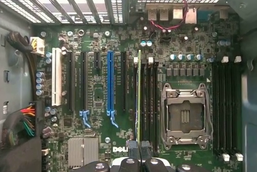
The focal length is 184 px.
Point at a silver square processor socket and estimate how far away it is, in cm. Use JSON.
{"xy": [184, 116], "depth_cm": 28.4}
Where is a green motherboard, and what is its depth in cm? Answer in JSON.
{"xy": [120, 35], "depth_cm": 28.8}
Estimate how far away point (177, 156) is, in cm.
28.5
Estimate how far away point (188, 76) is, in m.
0.288
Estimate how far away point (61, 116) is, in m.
0.282
